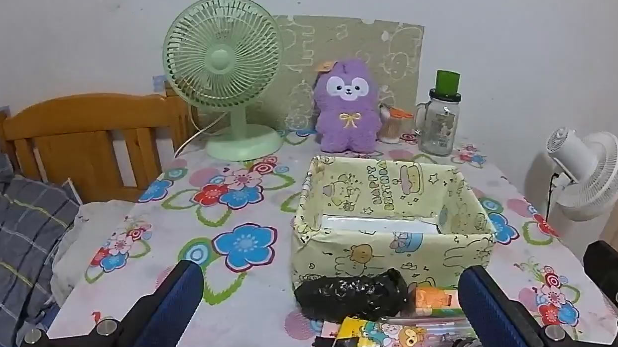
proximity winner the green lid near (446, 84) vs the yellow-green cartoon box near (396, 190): yellow-green cartoon box
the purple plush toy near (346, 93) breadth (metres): 0.129
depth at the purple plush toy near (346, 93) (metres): 0.629
